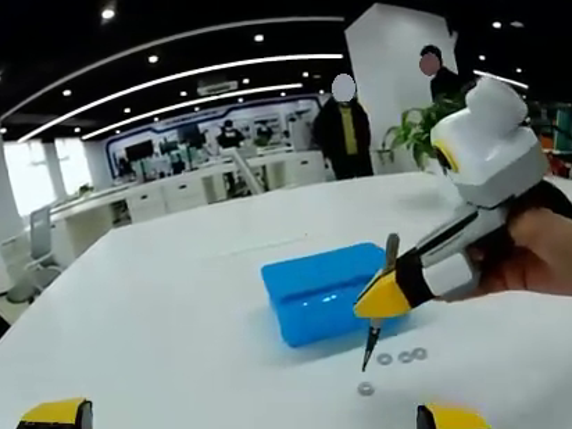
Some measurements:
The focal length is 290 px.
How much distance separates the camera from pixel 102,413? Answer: 20.6 cm
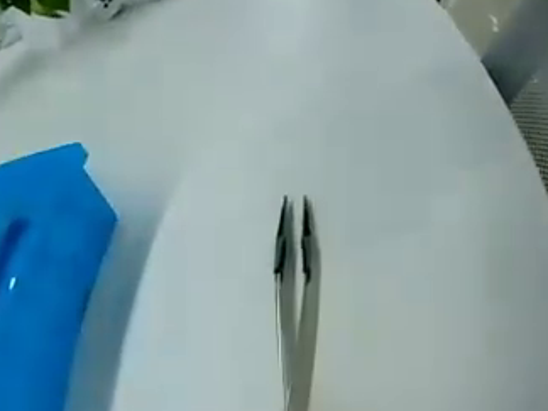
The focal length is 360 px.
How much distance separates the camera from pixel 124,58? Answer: 36.5 cm
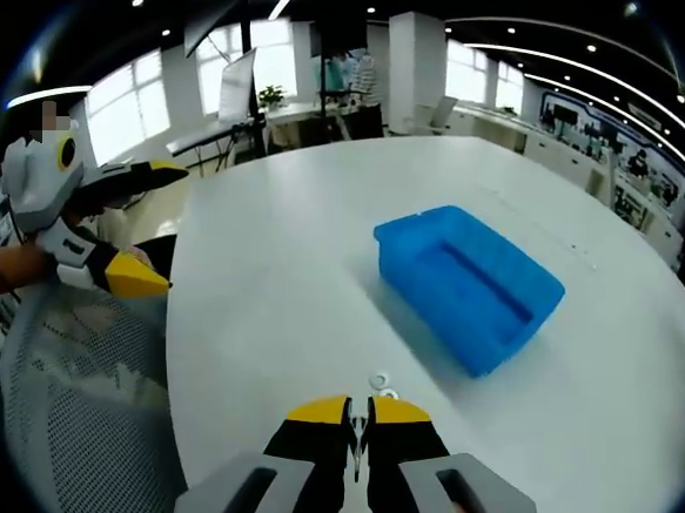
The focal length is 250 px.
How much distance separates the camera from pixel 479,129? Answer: 249.0 cm
